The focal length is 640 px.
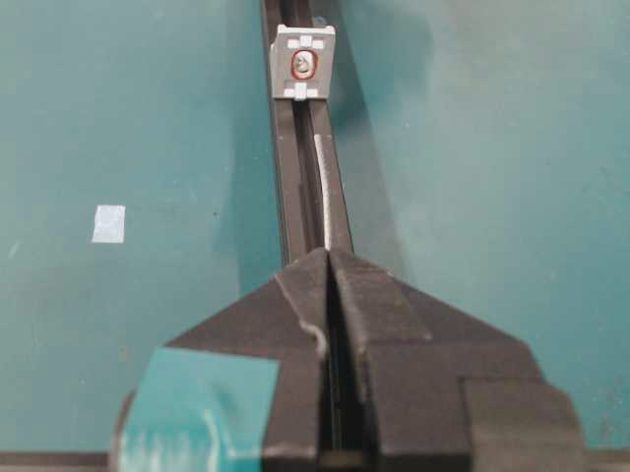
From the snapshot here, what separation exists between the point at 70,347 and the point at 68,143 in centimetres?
9.5

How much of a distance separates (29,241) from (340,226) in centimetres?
11.2

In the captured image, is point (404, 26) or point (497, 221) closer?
point (497, 221)

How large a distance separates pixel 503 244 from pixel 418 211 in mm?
35

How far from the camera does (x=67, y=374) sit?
0.196 meters

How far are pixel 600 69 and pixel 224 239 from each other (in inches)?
8.84

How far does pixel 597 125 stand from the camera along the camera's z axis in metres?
0.301

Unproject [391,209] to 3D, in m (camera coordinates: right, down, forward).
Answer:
(0.032, -0.014, 0.253)

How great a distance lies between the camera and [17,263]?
0.219m

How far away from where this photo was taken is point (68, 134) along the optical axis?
26.0 cm

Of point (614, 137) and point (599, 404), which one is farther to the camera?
point (614, 137)

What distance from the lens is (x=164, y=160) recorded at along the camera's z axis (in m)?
0.257

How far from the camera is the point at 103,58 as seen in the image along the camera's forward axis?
0.293 metres

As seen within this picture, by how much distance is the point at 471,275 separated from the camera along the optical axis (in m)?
0.236

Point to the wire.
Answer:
[327,192]

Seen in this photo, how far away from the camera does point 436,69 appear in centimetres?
31.6

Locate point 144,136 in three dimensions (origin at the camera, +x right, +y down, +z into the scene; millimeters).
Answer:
(-69, -45, 264)

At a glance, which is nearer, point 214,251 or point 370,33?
point 214,251
